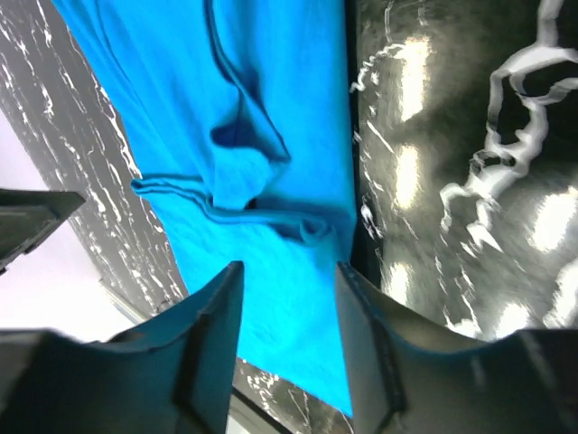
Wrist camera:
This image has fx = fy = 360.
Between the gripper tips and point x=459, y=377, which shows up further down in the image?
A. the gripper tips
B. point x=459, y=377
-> B. point x=459, y=377
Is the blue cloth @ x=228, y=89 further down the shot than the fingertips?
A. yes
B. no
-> B. no
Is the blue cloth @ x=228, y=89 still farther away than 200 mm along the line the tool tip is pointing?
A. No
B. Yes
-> A. No
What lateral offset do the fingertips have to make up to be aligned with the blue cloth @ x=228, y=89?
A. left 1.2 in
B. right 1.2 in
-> A. left 1.2 in
